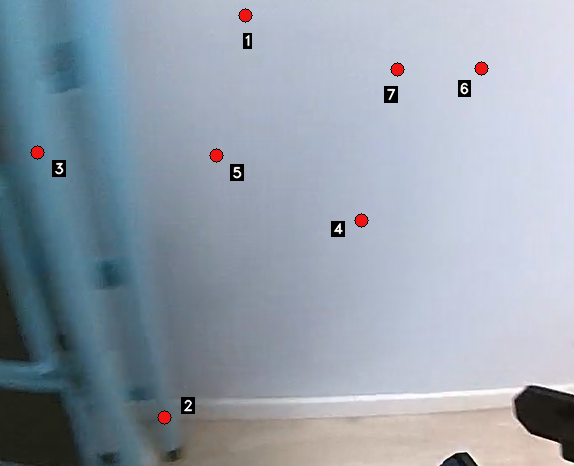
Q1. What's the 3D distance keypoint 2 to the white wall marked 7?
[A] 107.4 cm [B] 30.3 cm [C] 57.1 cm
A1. C

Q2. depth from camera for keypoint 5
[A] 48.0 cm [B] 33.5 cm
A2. A

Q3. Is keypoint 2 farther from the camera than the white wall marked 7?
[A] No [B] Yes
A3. B

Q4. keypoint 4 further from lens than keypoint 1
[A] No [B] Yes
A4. B

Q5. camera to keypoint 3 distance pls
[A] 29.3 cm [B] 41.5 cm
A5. A

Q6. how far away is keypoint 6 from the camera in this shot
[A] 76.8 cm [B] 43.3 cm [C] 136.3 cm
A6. B

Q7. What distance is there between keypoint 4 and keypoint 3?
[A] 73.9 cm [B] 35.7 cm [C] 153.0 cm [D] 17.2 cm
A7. B

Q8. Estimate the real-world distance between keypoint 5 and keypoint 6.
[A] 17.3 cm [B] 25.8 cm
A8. B

